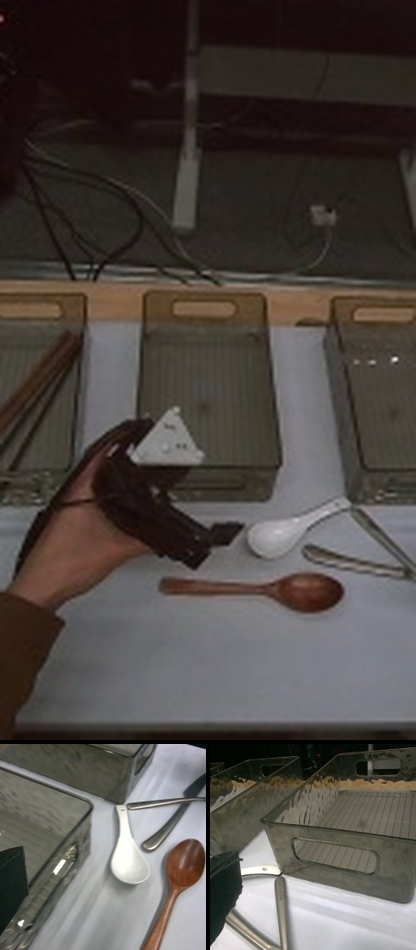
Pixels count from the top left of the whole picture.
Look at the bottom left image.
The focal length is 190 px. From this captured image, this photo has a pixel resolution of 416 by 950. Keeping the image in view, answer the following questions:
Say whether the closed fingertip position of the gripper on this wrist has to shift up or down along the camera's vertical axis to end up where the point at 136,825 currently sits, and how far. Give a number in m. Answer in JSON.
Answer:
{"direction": "up", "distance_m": 0.037}

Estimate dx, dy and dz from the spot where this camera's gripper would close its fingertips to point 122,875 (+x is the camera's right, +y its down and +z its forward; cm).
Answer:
(1.3, 2.3, 8.8)

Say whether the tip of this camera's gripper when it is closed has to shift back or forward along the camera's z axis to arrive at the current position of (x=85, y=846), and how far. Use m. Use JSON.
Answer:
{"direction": "forward", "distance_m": 0.087}

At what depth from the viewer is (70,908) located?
193 mm

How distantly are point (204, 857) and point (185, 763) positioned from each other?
22.4cm

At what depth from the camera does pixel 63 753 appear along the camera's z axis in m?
0.256

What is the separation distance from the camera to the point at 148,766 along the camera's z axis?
13.12 inches

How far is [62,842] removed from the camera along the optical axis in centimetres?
14.7

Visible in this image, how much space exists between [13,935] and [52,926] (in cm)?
5.6

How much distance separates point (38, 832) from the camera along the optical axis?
244 millimetres

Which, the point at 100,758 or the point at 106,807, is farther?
the point at 106,807

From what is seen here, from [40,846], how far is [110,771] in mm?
132

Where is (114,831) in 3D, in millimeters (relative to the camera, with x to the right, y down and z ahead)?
(16, -22, 255)

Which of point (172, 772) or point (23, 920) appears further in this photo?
point (172, 772)

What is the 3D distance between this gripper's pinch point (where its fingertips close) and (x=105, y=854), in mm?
120

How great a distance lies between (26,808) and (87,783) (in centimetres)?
9.6

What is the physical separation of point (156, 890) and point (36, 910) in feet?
0.424

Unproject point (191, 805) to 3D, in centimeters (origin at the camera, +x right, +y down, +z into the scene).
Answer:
(13.7, -6.5, 29.2)

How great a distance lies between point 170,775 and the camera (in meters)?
0.334

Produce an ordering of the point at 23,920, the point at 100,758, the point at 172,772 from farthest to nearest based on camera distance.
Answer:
the point at 172,772 > the point at 100,758 > the point at 23,920

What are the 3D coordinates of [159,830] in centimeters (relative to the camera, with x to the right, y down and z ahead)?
(7.7, -2.3, 25.6)

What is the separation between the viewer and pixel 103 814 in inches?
10.67

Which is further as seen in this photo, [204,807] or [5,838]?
[204,807]

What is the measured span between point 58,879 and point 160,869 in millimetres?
122

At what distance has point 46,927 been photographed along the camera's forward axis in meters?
0.181

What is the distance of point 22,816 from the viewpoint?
10.06 inches

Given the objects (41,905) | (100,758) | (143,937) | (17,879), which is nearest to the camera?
(17,879)
